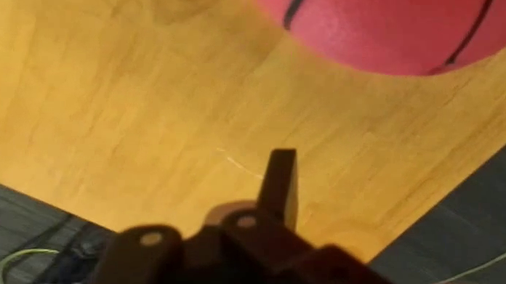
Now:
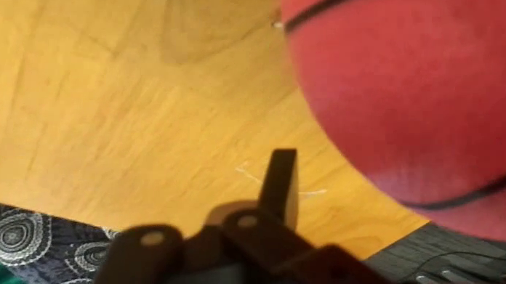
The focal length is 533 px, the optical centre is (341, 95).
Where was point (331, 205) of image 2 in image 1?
[308, 202]
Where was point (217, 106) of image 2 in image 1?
[199, 72]
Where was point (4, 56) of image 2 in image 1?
[25, 11]
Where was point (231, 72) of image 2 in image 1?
[212, 34]
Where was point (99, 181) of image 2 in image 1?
[91, 160]
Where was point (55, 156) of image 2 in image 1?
[55, 126]
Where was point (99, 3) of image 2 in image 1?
out of view
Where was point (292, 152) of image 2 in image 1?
on the gripper
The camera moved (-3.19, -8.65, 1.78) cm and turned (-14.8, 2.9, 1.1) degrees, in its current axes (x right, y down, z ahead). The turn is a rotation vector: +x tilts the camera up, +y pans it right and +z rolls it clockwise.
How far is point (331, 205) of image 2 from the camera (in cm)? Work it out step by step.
Match in image 1: (308, 202)
Lens distortion: small
Without the rotation = (308, 202) rotated by (14.8, -2.9, -1.1) degrees = (282, 64)
Shift in y = 64 − 205 = -141 px
Pixels from centre = 64 − 95 = -31 px
Depth = (focal length × move down − pixels from centre × move ahead) ÷ shift = (533 × (-8.65) − (-31) × 1.78) ÷ (-141) = (-4610.45 − (-55.18)) ÷ (-141) = -4555.27 ÷ (-141) = 32.3 cm
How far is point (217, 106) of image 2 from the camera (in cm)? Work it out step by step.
Match in image 1: (199, 72)
Lens distortion: small
Without the rotation = (199, 72) rotated by (14.8, -2.9, -1.1) degrees = (160, -69)
Shift in y = -69 − 106 = -175 px
Pixels from centre = -69 − 95 = -164 px
Depth = (focal length × move down − pixels from centre × move ahead) ÷ shift = (533 × (-8.65) − (-164) × 1.78) ÷ (-175) = (-4610.45 − (-291.92)) ÷ (-175) = -4318.53 ÷ (-175) = 24.7 cm
